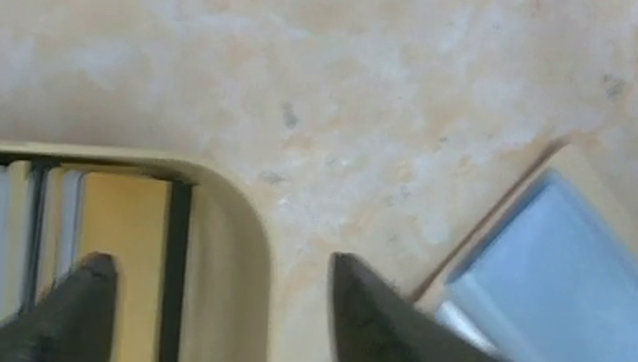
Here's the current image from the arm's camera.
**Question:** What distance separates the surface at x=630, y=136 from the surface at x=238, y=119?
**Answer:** roughly 7.2 inches

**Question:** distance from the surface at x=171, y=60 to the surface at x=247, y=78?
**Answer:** roughly 1.2 inches

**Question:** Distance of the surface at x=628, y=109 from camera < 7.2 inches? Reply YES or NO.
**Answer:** NO

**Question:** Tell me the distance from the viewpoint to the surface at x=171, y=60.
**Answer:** roughly 10.4 inches

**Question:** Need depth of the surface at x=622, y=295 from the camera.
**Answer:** roughly 12.6 inches

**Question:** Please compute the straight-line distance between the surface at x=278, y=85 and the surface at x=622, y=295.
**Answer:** roughly 6.7 inches

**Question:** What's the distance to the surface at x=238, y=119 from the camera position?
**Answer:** roughly 10.8 inches

